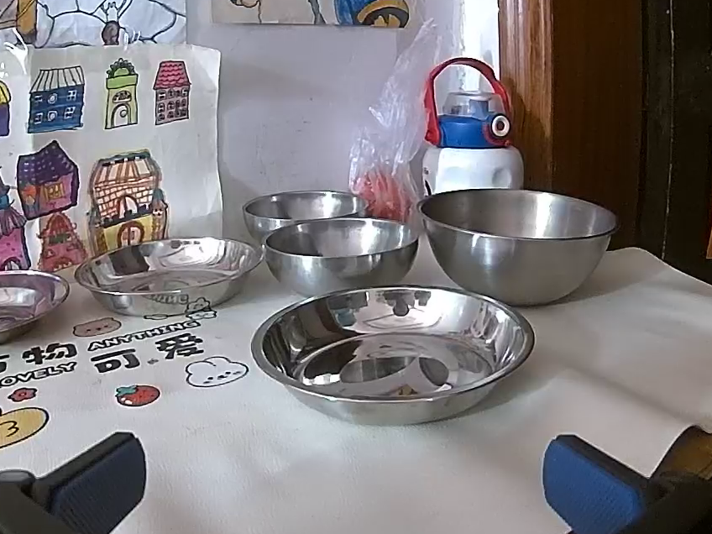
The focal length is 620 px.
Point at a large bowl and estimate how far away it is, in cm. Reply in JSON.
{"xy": [518, 245], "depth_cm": 43.2}
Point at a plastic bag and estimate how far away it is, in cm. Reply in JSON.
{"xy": [386, 159], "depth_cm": 62.8}
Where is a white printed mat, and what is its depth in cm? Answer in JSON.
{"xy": [337, 495], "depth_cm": 27.6}
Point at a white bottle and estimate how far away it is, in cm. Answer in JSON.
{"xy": [470, 147], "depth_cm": 64.3}
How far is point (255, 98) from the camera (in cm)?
64.2
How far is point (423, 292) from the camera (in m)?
0.426
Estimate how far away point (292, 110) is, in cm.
67.0
